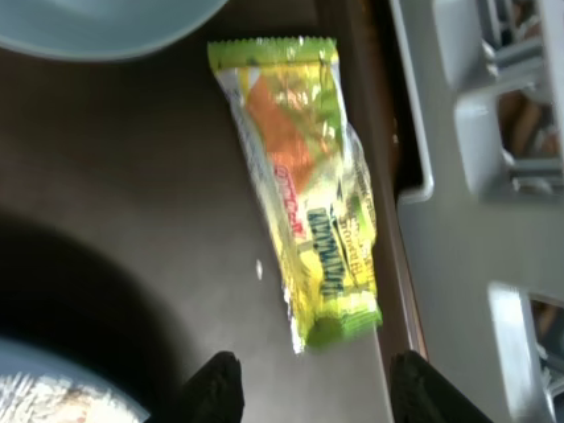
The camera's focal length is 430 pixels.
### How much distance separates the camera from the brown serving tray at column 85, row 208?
18.2 centimeters.

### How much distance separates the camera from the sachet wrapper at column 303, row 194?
18.6 centimeters.

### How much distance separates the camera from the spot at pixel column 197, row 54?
18.7 centimeters.

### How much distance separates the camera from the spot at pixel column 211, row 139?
19.0 centimeters.

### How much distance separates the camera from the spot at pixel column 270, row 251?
19.8 centimeters.

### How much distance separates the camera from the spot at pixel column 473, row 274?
16.9 centimeters.

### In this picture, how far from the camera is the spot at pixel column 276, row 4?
19.2 centimeters.

